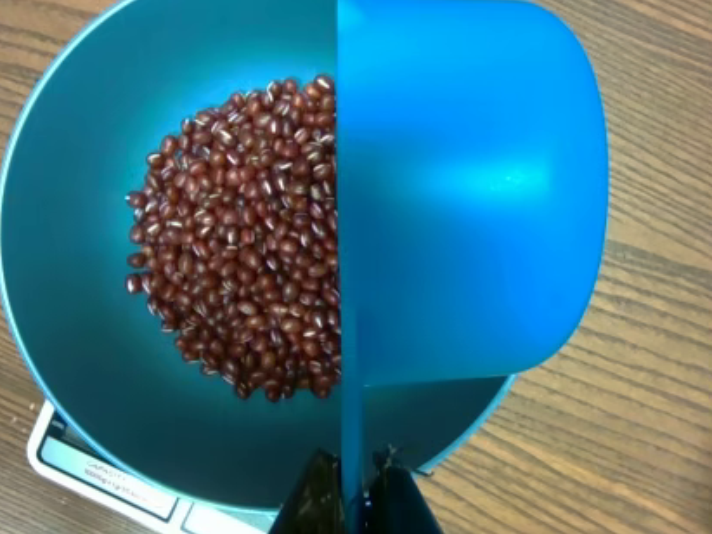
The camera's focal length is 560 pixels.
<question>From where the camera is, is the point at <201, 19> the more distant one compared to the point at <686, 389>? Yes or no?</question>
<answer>no</answer>
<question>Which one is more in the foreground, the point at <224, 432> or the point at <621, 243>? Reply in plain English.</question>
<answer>The nearer one is the point at <224, 432>.</answer>
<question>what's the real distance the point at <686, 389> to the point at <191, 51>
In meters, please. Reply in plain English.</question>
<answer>0.27 m or so.</answer>
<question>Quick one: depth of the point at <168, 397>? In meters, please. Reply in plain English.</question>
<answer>Close to 0.21 m.</answer>
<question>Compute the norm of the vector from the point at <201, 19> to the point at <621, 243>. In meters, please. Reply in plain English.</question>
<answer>0.21 m</answer>
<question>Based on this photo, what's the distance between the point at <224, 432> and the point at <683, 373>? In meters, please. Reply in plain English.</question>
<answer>They're about 0.22 m apart.</answer>
